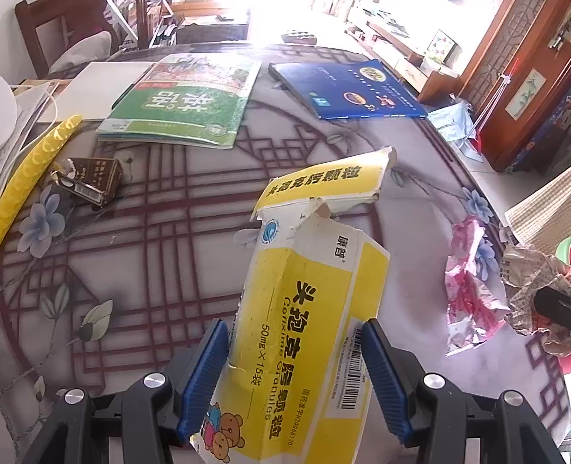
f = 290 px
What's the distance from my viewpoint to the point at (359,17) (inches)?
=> 107.8 in
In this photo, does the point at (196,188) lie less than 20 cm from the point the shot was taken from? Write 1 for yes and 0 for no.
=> 0
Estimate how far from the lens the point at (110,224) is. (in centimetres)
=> 24.5 cm
